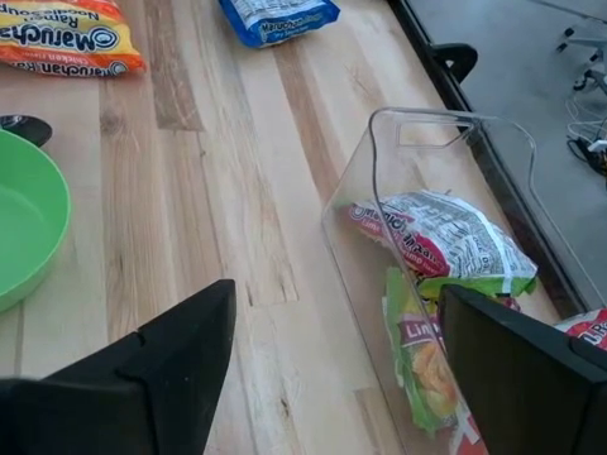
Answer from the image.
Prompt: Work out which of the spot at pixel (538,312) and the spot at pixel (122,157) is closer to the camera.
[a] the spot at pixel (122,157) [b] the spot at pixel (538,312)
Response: a

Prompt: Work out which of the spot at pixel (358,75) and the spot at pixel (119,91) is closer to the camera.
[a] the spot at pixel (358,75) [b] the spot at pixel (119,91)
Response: b

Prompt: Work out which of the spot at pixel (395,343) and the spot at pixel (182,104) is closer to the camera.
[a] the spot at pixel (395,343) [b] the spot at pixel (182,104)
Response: a

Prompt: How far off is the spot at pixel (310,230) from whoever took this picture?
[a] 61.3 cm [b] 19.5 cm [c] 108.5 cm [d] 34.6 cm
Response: d

